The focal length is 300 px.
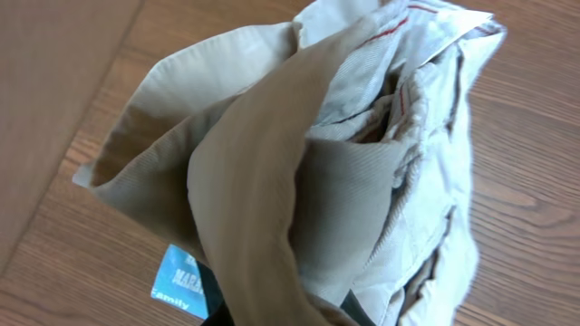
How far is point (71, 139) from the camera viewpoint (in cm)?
31.7

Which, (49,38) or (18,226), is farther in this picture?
(18,226)

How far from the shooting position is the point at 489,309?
0.938ft

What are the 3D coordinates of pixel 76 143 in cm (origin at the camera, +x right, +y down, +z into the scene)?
(-23.4, -2.2, 31.7)

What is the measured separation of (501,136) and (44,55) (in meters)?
0.463

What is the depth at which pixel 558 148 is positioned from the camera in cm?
30.6

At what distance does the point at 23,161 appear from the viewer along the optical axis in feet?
0.945

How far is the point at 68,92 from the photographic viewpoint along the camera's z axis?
0.989 feet

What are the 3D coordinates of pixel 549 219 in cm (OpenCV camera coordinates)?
(26.3, 5.7, 29.6)

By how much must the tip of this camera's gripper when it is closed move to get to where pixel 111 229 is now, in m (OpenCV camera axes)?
(-0.186, 0.035, 0.209)

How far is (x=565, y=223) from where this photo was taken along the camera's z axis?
0.295m

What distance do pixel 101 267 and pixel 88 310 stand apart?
4.3 cm

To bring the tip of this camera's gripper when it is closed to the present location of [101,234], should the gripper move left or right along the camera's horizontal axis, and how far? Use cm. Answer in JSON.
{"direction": "left", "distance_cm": 19.6}

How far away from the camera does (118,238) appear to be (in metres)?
0.303

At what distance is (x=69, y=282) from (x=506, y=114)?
0.490 m

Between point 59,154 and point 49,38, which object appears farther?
point 59,154

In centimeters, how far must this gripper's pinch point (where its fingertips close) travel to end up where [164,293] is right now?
23.4

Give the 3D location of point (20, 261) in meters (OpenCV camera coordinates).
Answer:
(-0.282, 0.101, 0.303)

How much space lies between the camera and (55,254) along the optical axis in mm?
303

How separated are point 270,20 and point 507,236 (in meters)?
0.340

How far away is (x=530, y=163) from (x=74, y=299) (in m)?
0.491

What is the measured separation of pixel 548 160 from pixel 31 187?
0.541 m

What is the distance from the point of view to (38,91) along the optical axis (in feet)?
0.917

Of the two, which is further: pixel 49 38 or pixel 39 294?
pixel 39 294

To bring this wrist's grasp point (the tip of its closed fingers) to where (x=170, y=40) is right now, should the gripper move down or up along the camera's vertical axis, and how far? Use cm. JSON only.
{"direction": "up", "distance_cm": 17.3}
